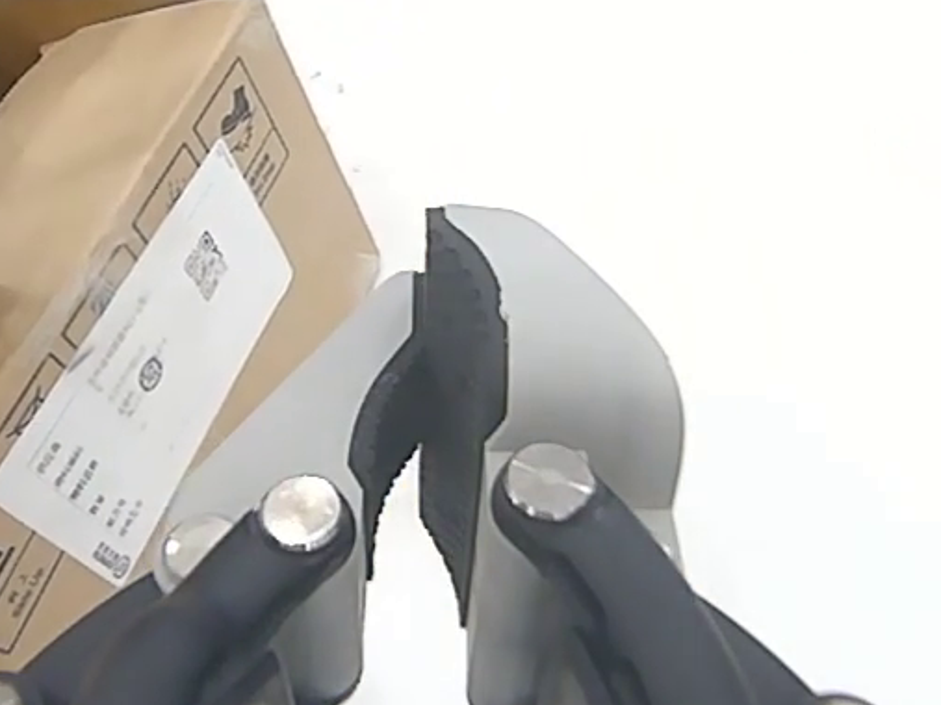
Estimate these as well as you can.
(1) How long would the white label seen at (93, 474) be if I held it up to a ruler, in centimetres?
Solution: 12.6 centimetres.
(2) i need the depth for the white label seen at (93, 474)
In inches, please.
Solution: 10.6 inches.
